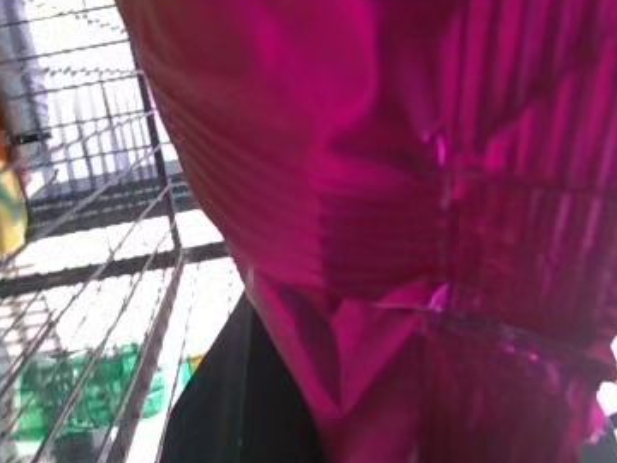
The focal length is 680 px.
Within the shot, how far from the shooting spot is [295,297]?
0.064 m

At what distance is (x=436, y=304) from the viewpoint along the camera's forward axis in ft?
0.211

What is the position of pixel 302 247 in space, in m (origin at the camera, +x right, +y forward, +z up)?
(-0.001, 0.063, -0.002)

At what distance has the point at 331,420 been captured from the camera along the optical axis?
0.065 meters

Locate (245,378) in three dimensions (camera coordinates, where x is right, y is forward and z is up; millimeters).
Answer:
(-7, 71, -15)

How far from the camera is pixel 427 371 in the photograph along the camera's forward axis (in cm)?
6.4

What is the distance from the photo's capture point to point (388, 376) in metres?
0.064

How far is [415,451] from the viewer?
6.5 cm

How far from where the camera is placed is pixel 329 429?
6.6 centimetres

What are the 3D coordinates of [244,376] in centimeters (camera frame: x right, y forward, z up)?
(-0.7, 7.1, -1.5)

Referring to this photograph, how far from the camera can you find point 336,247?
0.204 ft

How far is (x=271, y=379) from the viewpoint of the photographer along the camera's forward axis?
71 millimetres
